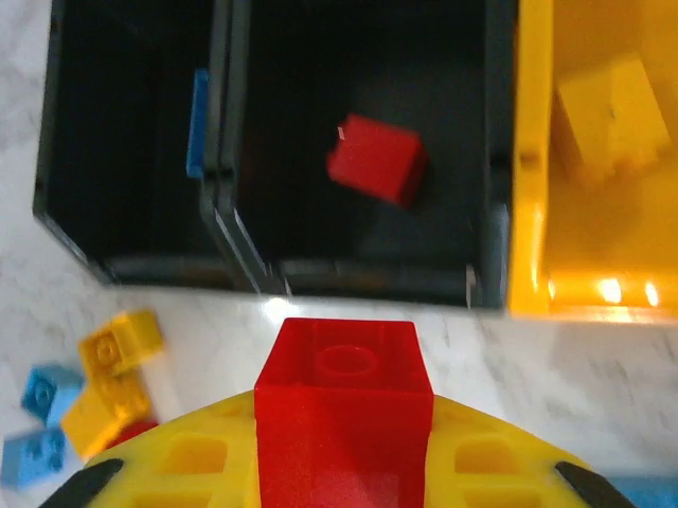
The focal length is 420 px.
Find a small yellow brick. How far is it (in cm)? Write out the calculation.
Pixel: (610, 131)
Edge pixels: (586, 71), (624, 174)
Span in the image = √((624 − 586)² + (174 − 71)²) = 110 px
True span ≈ 4.8 cm
Depth = focal length × true span ÷ span in the image = 420 × 4.8 ÷ 110 = 18.3 cm
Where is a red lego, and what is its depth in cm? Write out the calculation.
Pixel: (344, 394)
Edge pixels: (255, 413), (431, 413)
Span in the image = 431 − 255 = 176 px
True span ≈ 2.7 cm
Depth = focal length × true span ÷ span in the image = 420 × 2.7 ÷ 176 = 6.4 cm
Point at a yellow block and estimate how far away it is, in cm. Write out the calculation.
Pixel: (117, 348)
Edge pixels: (81, 358), (158, 329)
Span in the image = √((158 − 81)² + (358 − 329)²) = 82 px
True span ≈ 5.5 cm
Depth = focal length × true span ÷ span in the image = 420 × 5.5 ÷ 82 = 28.2 cm
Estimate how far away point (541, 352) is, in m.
0.206
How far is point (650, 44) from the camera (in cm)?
19.7
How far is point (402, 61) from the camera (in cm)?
23.8
